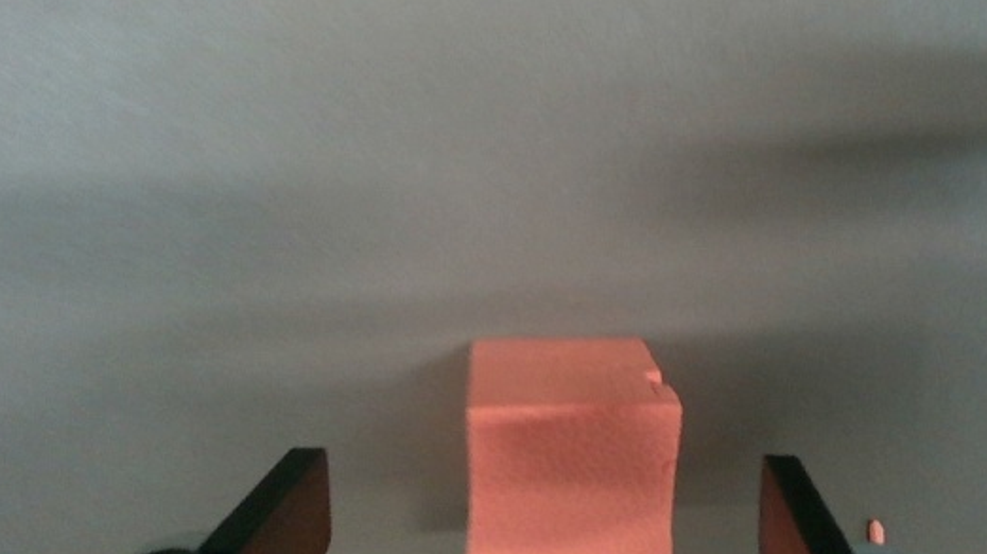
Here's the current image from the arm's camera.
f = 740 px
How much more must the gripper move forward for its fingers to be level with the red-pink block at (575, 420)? 3.0cm.
